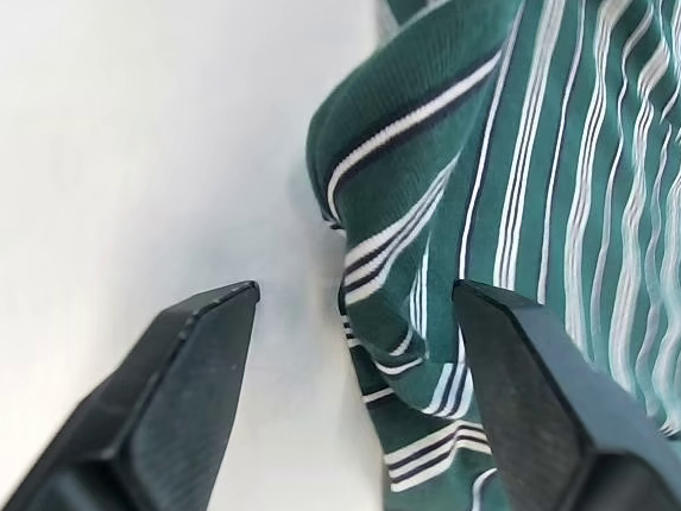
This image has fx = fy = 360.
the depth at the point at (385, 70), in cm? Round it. The depth is 7 centimetres.
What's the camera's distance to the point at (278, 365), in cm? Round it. 10 centimetres.
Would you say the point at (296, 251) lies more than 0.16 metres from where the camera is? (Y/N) N
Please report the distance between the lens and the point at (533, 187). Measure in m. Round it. Somewhere near 0.15 metres.
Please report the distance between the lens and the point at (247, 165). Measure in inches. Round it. I'd estimate 4 inches.
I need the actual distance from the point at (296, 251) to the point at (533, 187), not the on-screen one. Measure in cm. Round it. Around 10 centimetres, point to point.
